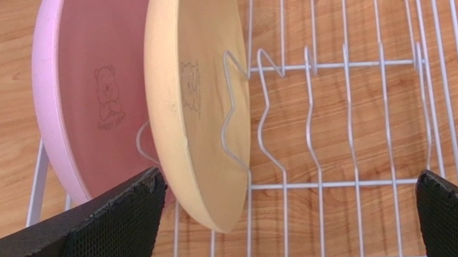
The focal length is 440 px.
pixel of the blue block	No blue block visible
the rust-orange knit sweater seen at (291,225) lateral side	Not in view
